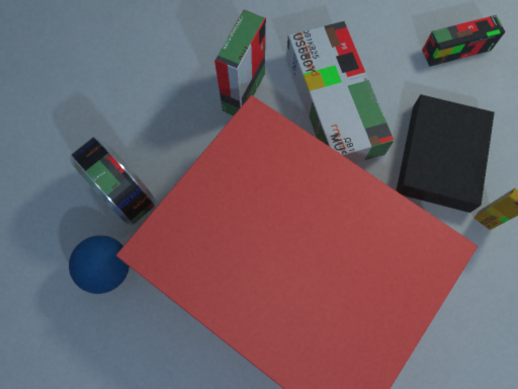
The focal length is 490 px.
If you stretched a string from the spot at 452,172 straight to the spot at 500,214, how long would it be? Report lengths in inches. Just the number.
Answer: 2.3
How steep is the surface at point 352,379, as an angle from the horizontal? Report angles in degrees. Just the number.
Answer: 0
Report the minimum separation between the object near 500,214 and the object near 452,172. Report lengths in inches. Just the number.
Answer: 0.2
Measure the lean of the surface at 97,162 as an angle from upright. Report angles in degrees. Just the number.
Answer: 86
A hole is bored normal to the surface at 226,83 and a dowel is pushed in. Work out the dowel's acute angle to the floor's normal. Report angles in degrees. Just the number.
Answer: 90
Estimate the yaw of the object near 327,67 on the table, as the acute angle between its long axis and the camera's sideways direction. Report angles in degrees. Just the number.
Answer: 73
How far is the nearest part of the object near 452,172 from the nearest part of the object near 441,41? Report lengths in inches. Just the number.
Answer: 2.1
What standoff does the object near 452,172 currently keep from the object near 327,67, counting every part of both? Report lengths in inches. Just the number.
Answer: 0.7
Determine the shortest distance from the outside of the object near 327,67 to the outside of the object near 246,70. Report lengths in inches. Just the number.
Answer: 1.2
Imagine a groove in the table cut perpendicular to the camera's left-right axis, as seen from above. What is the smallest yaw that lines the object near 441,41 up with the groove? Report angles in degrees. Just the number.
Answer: 74
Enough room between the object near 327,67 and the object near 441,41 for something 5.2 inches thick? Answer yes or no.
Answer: no
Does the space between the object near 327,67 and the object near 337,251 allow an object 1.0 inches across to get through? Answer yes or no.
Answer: no
